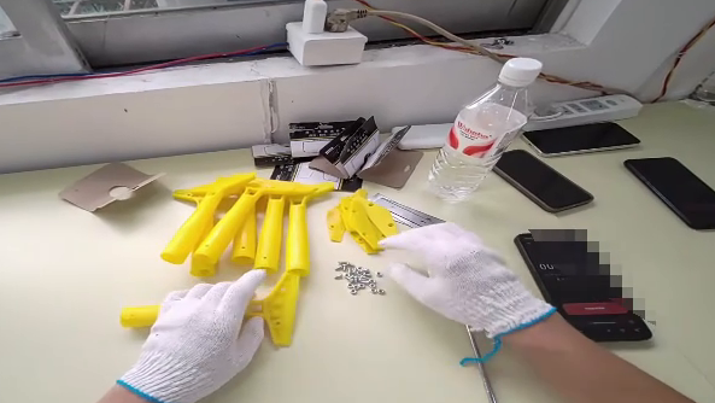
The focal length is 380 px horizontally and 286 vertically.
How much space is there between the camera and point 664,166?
0.655 meters

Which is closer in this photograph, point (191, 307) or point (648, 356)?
point (191, 307)

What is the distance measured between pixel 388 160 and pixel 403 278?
0.286 m

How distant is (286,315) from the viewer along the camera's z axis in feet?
1.263

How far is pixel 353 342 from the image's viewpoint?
375 mm

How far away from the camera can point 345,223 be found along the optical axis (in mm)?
494

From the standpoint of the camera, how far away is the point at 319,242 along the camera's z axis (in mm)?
476

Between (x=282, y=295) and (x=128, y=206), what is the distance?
291 millimetres

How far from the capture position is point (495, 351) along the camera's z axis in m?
0.361

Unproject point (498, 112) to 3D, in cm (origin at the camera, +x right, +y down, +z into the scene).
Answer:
(14.3, -12.1, 46.0)

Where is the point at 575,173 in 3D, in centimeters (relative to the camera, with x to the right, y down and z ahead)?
(30.2, -4.7, 62.6)

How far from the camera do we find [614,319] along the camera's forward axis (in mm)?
430

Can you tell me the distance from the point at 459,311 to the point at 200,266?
0.275 meters

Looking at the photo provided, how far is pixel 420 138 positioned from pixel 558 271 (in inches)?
12.18

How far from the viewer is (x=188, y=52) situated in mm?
570

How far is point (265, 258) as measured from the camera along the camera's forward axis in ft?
1.366

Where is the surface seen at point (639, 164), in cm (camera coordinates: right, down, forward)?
(39.6, -6.3, 65.3)

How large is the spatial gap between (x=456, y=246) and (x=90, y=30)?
59.9cm

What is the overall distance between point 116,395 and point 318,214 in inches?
13.41
